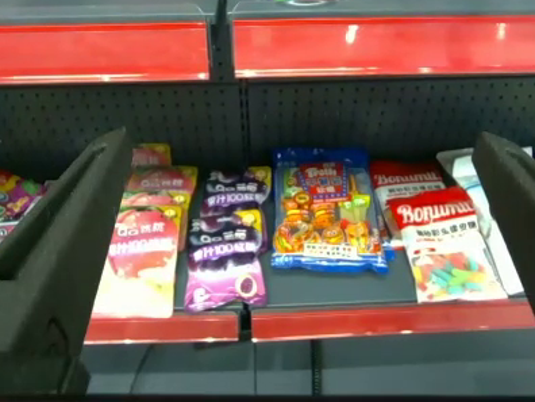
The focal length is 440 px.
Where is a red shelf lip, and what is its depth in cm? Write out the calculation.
Position in the image: (518, 43)
Endpoints: (469, 16), (470, 73)
Size in the image = sqrt((470 - 469)^2 + (73 - 16)^2) = 57 px
Real size ≈ 3.9 cm
Depth = focal length * real size / size in the image = 440 * 3.9 / 57 = 30.1 cm
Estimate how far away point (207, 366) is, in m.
0.909
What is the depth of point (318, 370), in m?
0.902
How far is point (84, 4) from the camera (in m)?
0.320
